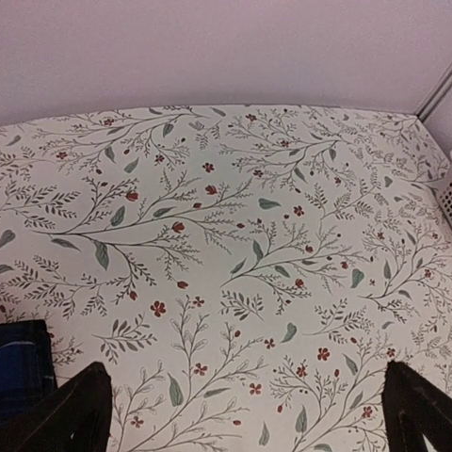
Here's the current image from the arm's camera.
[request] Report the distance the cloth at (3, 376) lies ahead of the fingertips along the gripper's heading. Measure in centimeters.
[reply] It's 5.9 centimeters.
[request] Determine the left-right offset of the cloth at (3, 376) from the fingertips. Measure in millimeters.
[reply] It comes to 208 millimeters to the left.
